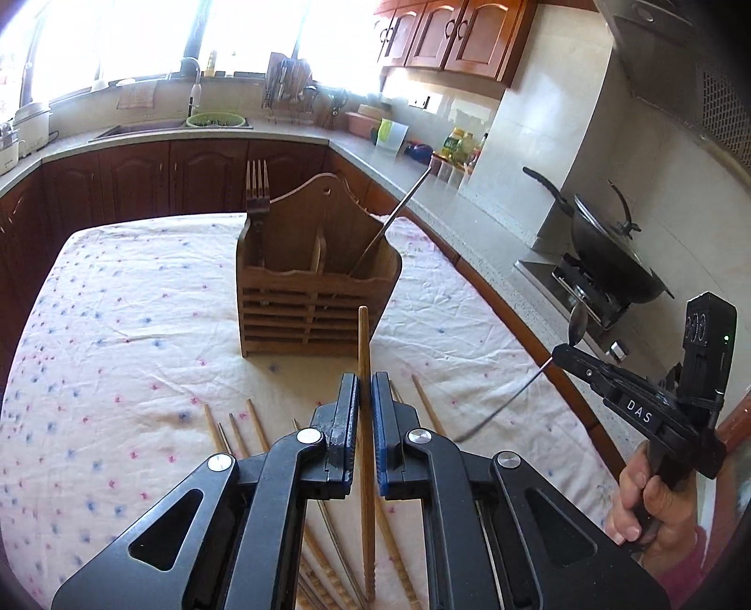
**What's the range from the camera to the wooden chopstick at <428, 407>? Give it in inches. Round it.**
12 in

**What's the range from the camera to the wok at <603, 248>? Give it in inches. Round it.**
17 in

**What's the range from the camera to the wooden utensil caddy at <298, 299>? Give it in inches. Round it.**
10 in

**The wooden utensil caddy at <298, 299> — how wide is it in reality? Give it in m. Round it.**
0.15 m

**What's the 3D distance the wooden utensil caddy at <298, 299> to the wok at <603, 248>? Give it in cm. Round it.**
60 cm

